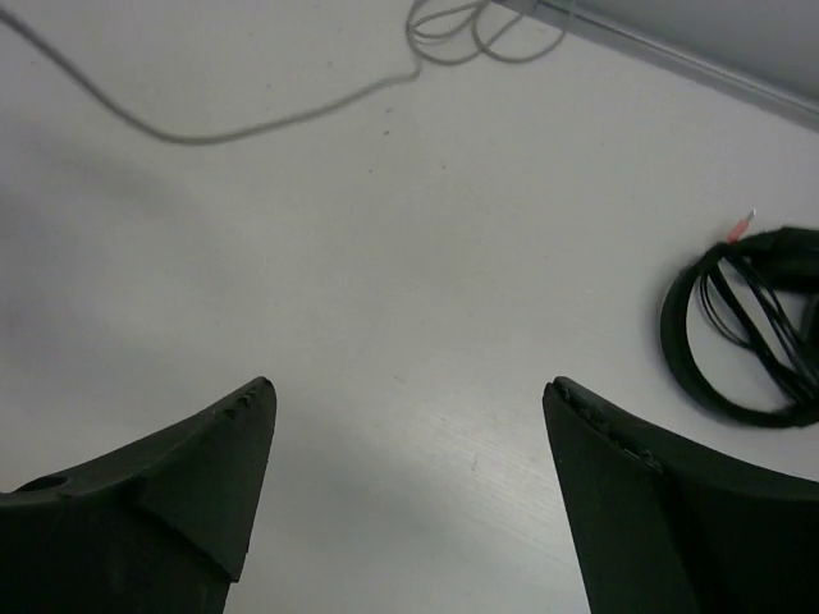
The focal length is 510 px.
1. Are my finger tips less than 330 mm off from the headphones at (777, 261)? Return JSON.
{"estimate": false}
